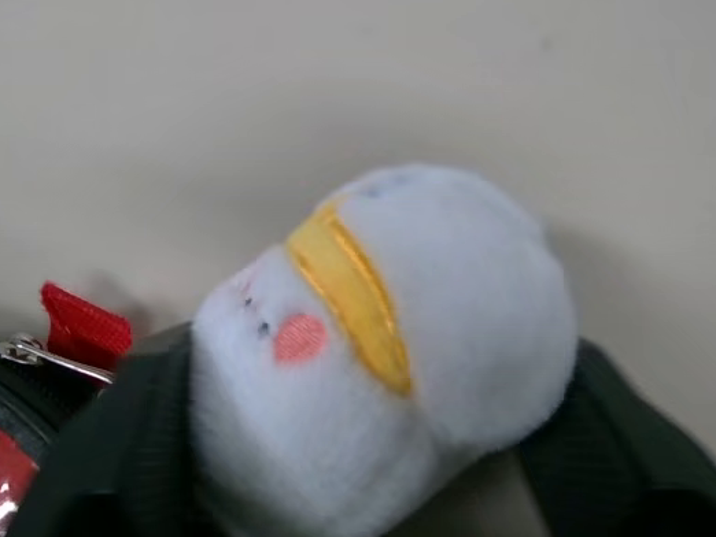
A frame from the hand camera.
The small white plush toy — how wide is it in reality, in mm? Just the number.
41
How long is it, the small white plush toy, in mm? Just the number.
60
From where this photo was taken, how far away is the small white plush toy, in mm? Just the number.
68
